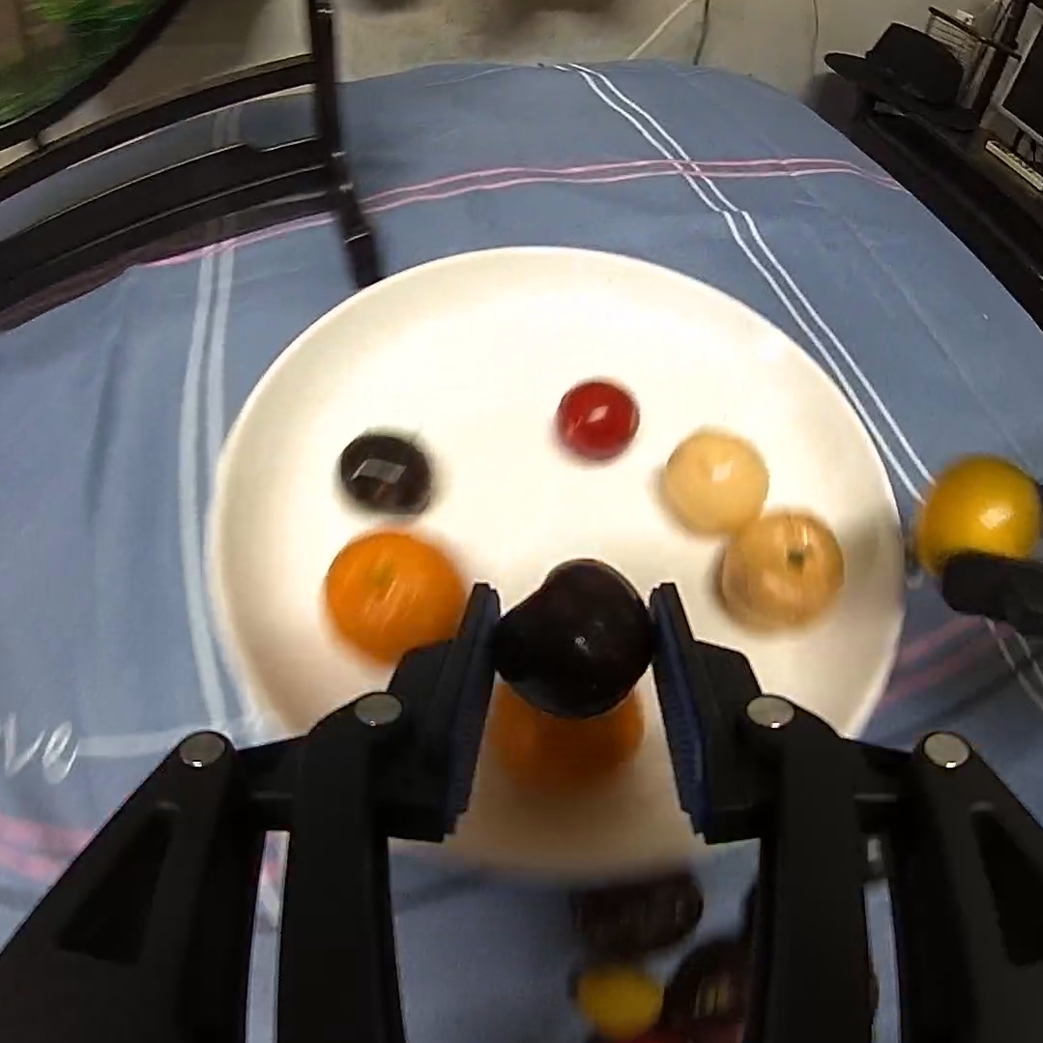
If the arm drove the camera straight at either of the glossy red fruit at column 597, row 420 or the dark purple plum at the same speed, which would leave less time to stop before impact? the dark purple plum
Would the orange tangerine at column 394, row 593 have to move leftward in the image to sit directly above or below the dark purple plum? no
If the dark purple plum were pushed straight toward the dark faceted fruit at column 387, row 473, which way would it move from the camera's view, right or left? left
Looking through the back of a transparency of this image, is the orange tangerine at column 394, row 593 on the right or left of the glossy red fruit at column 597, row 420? right
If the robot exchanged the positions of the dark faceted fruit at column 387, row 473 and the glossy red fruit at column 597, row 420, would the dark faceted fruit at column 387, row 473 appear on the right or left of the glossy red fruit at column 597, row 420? right
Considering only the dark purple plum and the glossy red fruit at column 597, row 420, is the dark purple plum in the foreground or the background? the foreground
